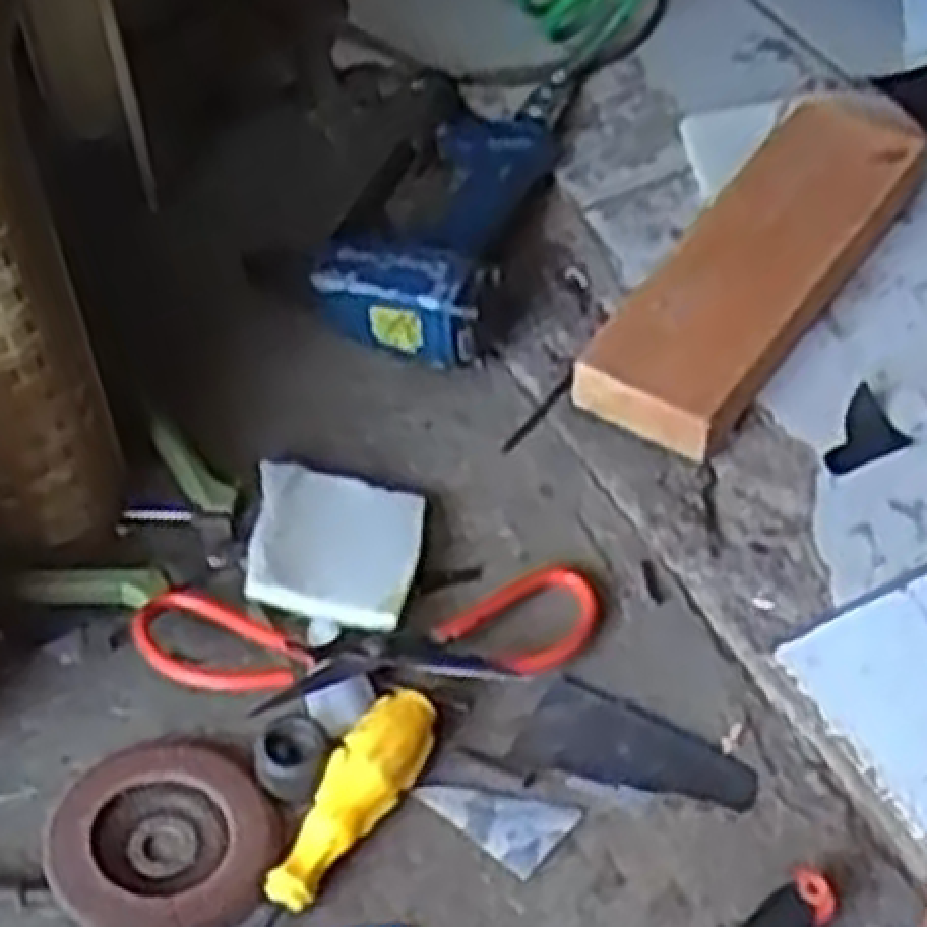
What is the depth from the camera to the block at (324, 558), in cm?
74.0
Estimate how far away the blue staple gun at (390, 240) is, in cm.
85.7
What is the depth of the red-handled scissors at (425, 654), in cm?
70.6
